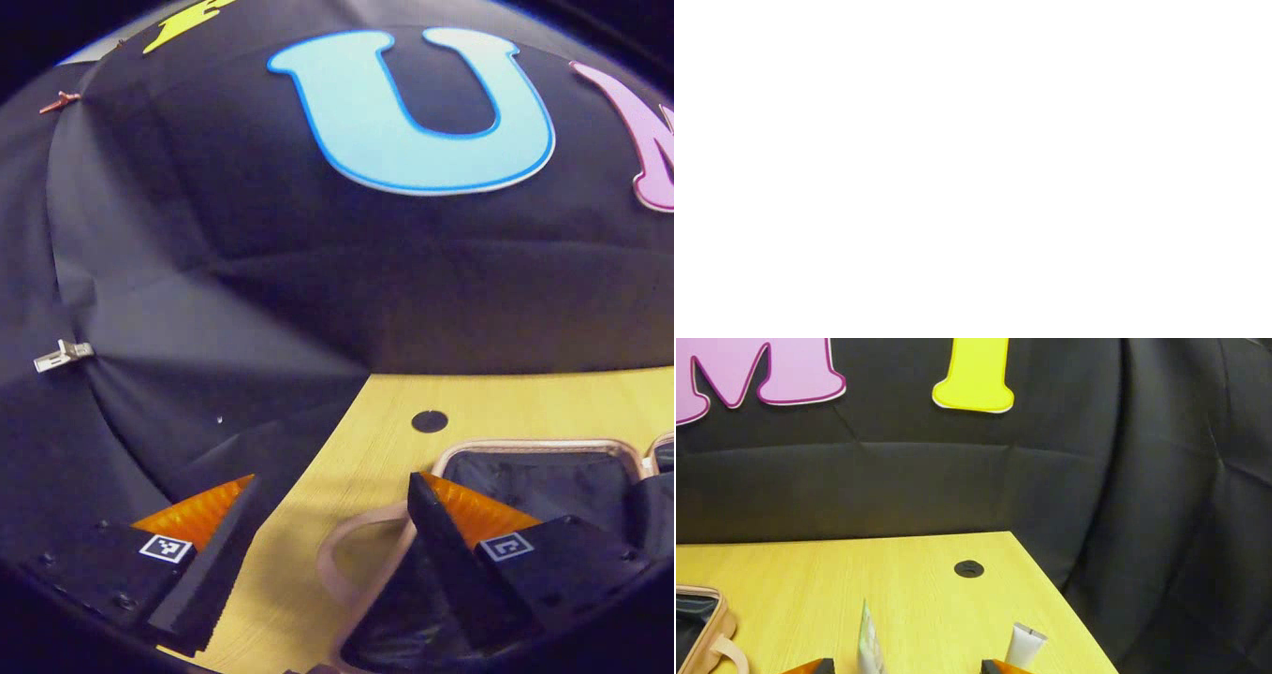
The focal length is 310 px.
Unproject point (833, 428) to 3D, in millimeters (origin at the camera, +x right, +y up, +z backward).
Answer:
(-231, 156, -464)

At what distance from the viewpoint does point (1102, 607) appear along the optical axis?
0.753 meters

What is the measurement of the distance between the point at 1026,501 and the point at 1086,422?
0.256 metres

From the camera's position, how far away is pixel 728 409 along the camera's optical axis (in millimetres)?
363

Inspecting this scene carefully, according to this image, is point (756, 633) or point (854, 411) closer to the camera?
point (756, 633)

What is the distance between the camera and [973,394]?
0.528 metres

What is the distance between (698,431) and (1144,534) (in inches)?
38.16

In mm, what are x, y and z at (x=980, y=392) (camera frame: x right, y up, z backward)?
(23, 238, -530)

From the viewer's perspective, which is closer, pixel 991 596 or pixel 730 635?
pixel 730 635

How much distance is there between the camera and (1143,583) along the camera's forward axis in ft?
2.161

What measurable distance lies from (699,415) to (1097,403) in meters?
0.806

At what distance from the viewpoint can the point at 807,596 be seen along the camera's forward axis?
1.377ft

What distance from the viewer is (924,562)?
0.566 meters

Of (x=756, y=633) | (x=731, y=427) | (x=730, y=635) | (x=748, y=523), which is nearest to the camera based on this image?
(x=730, y=635)

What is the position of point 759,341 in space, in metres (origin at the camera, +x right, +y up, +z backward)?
(-0.314, 0.321, -0.329)

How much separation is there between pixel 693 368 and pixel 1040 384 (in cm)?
64.6

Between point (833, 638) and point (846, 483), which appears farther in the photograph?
point (846, 483)

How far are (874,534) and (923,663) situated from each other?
353 mm

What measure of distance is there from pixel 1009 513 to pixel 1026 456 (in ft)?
0.513

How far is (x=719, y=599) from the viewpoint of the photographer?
0.283m

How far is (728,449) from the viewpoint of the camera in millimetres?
399

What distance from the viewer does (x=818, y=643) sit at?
32.8 cm

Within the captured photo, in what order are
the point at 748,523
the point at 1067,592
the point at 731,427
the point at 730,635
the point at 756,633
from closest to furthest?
the point at 730,635
the point at 756,633
the point at 731,427
the point at 748,523
the point at 1067,592
